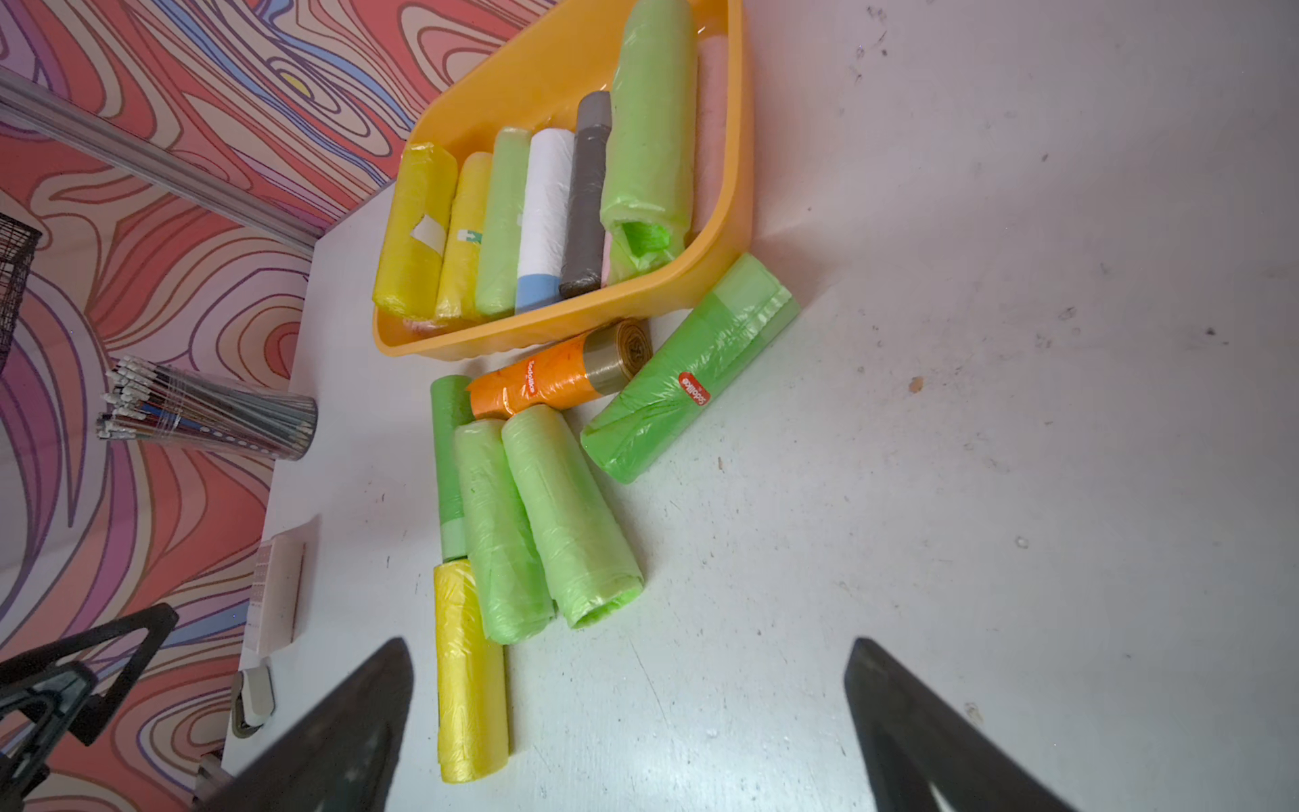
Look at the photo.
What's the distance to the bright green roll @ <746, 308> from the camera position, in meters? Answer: Approx. 0.25 m
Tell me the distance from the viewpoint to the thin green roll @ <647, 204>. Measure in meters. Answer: Approx. 0.24 m
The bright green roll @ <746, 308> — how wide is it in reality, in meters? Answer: Approx. 0.04 m
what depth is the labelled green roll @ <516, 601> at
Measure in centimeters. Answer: Approx. 30 cm
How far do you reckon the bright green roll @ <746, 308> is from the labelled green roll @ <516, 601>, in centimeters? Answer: Approx. 23 cm
